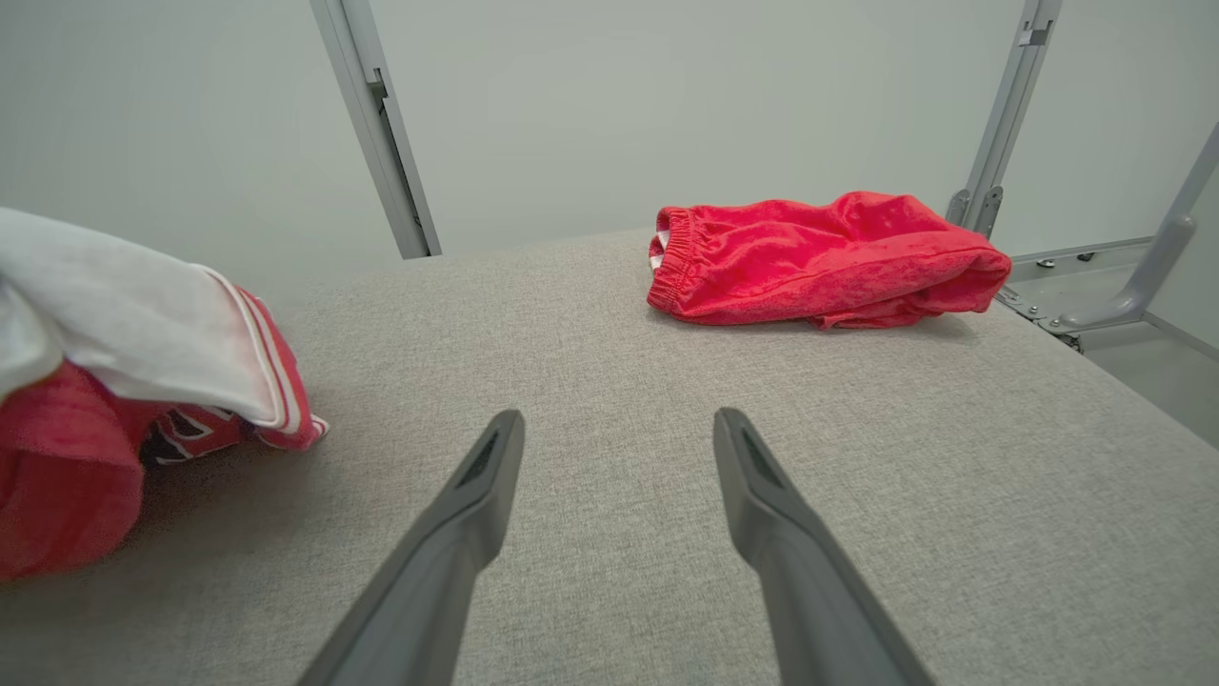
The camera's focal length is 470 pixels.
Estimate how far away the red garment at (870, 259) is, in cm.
25.1
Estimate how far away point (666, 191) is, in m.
0.75
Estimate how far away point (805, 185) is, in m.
0.78
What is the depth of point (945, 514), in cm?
18.0
